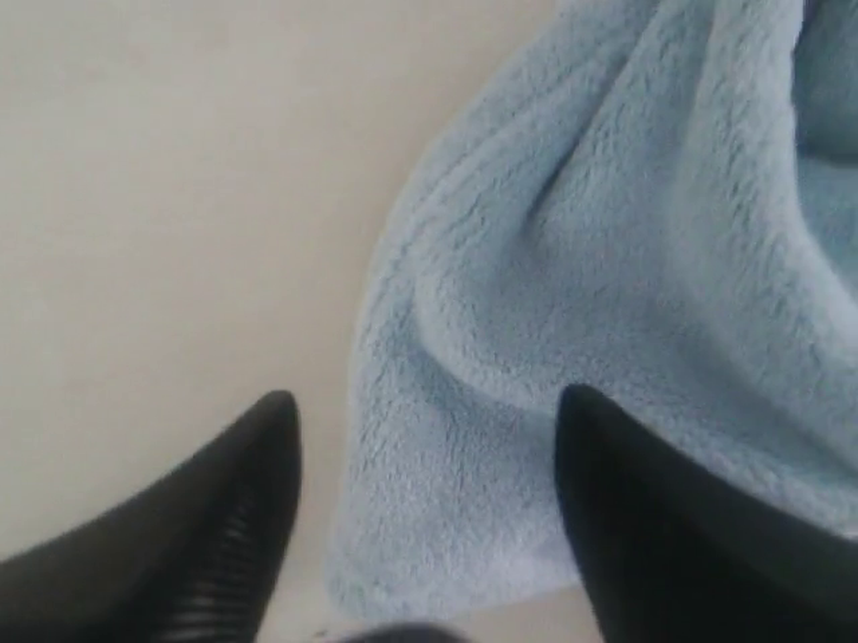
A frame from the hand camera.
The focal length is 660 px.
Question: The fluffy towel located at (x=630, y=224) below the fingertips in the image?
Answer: no

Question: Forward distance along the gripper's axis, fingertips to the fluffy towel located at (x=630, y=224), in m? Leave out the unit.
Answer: 0.058

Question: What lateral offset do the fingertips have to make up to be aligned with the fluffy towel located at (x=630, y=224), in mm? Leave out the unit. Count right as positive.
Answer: 49

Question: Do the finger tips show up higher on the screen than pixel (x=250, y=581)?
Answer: yes

